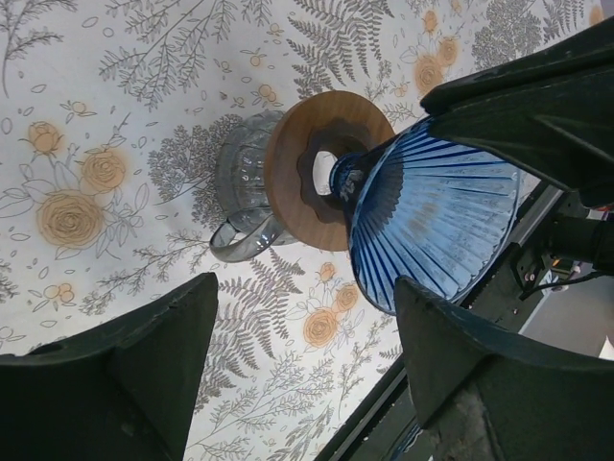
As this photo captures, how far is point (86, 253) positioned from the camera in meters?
0.265

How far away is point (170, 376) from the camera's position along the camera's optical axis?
100 millimetres

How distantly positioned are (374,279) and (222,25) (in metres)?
0.240

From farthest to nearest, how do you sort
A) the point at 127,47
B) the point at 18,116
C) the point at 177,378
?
1. the point at 127,47
2. the point at 18,116
3. the point at 177,378

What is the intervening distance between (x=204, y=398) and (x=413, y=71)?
0.379 metres

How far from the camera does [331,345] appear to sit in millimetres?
387

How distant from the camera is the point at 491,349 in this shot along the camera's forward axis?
75 mm

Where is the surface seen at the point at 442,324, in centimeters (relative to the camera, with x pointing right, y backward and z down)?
(3.4, -9.5, 2.3)

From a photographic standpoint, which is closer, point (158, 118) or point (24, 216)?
point (24, 216)

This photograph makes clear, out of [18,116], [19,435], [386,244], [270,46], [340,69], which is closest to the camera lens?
[19,435]

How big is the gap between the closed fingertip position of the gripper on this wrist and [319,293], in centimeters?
22.6

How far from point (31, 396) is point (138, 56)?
0.273 meters

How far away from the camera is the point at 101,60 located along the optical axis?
253 mm

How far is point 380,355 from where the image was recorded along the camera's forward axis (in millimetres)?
425

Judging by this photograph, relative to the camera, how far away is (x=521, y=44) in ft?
1.558

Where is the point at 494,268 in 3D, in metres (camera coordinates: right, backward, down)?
(0.257, -0.514, 0.047)

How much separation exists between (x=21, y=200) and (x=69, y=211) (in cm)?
2.7

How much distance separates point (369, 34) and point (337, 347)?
1.030ft

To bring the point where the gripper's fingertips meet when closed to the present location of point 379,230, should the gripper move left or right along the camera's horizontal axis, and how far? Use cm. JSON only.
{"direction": "right", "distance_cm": 3.8}

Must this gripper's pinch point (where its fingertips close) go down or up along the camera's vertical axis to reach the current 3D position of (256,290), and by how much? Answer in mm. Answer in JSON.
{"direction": "down", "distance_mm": 31}

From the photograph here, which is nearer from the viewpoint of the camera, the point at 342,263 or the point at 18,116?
the point at 18,116

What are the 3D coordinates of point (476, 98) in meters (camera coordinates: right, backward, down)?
(0.061, -0.136, -0.050)

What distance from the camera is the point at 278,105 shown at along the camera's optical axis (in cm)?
32.2

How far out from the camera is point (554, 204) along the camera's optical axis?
1.805 feet

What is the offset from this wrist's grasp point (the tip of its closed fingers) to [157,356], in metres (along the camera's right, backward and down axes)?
(-0.035, 0.058, 0.011)

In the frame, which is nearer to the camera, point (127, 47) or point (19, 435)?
point (19, 435)

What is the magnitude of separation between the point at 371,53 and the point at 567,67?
0.270 m
